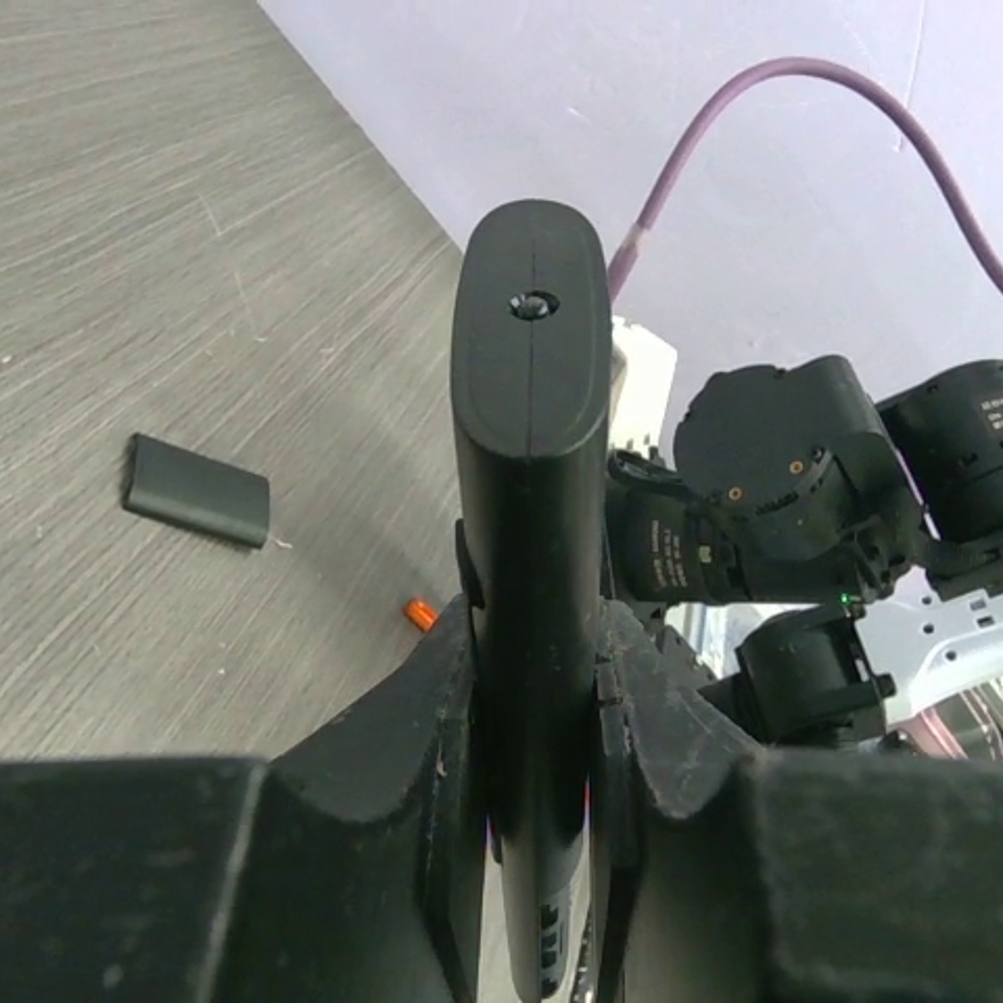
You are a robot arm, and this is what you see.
What is the maximum extent of the small black cover at (195, 492)? Answer: about 0.062 m
